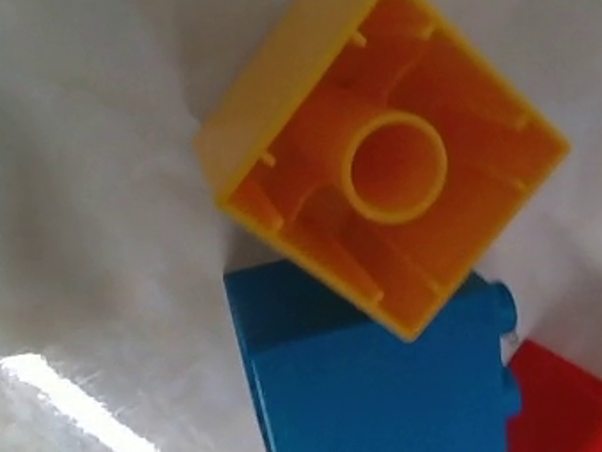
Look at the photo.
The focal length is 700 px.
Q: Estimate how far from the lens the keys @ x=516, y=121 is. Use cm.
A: not found
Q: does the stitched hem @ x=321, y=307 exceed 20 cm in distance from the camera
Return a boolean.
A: no stitched hem in this image
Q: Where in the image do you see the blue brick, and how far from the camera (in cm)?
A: x=372, y=387, 10.2 cm
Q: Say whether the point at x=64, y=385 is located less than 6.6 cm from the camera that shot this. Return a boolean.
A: false
